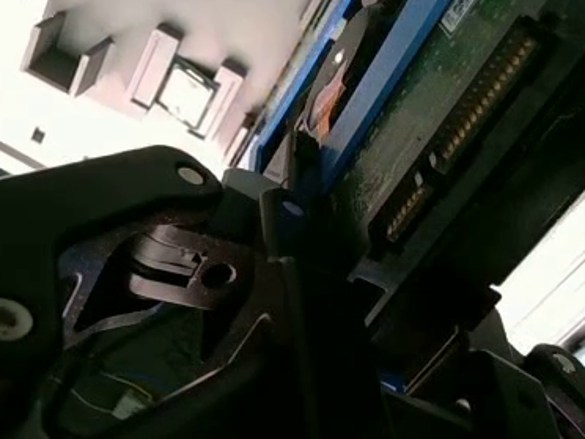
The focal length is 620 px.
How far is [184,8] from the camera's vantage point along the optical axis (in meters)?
0.40

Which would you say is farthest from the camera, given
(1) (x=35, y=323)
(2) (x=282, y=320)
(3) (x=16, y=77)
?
(3) (x=16, y=77)

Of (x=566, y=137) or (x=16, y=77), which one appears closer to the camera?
(x=566, y=137)

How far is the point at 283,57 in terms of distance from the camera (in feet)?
1.35

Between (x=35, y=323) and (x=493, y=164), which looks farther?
(x=493, y=164)

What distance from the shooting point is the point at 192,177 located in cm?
11.4

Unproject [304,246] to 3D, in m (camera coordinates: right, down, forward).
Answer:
(0.002, 0.005, 0.116)

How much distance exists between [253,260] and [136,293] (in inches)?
0.88

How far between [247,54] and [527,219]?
13.02 inches

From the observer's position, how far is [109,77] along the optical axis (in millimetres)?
429

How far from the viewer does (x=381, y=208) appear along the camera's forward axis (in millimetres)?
116

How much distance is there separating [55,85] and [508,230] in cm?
35.4

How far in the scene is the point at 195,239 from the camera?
111 mm

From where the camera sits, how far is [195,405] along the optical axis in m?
0.08

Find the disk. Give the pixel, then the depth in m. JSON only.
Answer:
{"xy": [463, 73], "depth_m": 0.109}

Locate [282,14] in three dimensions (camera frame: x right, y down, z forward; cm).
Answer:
(-0.6, -13.0, 39.9)

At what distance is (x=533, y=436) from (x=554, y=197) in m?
0.04

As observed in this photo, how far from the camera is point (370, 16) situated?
173mm
